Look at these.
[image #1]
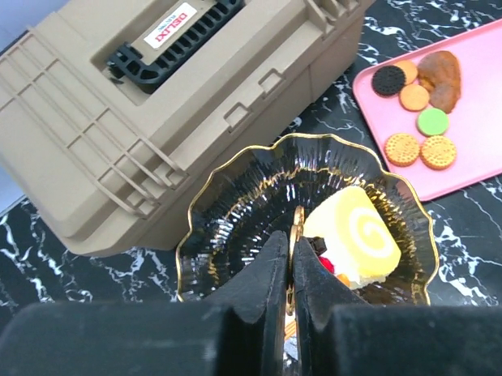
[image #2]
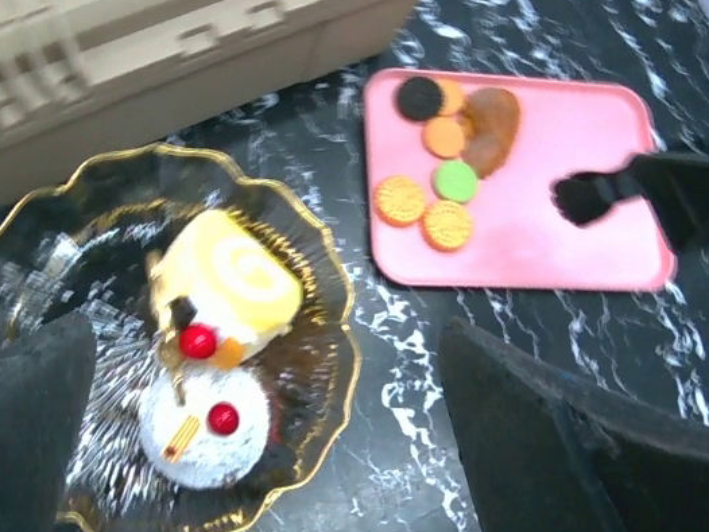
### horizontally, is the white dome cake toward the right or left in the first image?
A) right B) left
A) right

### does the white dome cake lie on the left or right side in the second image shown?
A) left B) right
A) left

